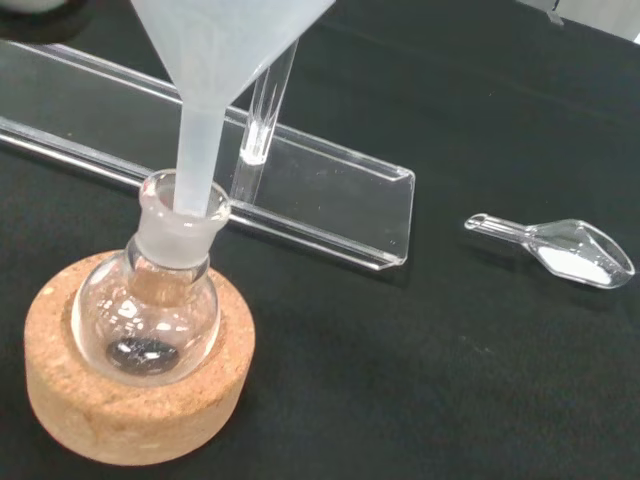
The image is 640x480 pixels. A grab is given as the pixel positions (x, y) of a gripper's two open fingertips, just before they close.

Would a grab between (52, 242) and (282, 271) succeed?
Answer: Yes

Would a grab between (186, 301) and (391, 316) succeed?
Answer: No

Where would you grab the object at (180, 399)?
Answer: [[89, 243], [251, 267]]

